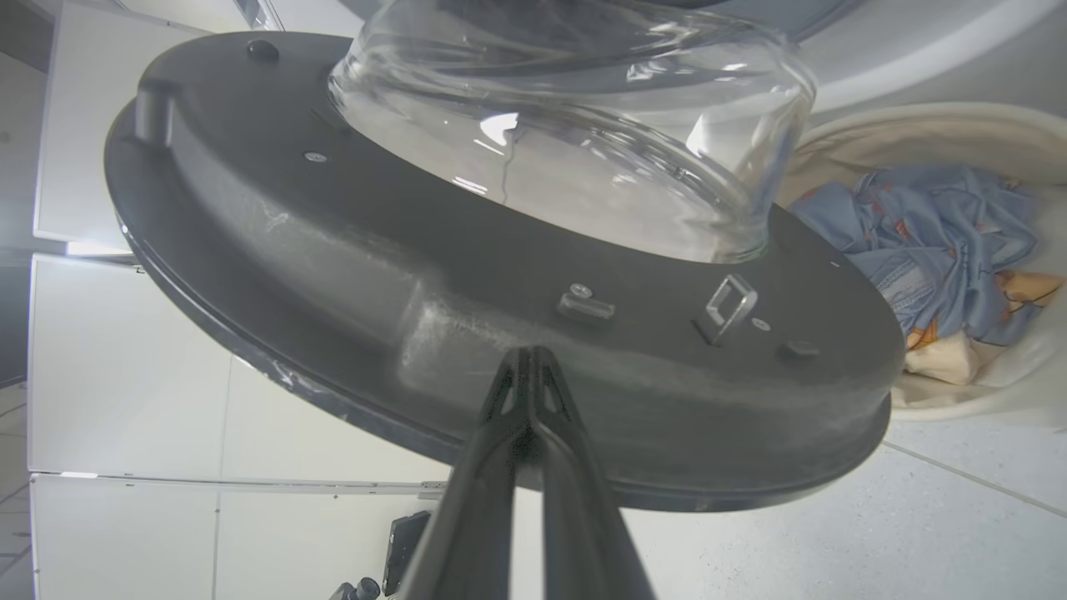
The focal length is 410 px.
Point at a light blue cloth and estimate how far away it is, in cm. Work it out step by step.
Position in the image: (928, 226)
Edge pixels: (914, 165), (914, 332)
Size in the image = 332 - 165 = 167 px
Physical size ≈ 14.6 cm
Distance = focal length · physical size / size in the image = 410 · 14.6 / 167 = 35.8 cm
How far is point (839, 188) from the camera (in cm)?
38.2
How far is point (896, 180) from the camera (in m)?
0.354
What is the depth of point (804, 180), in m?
0.456
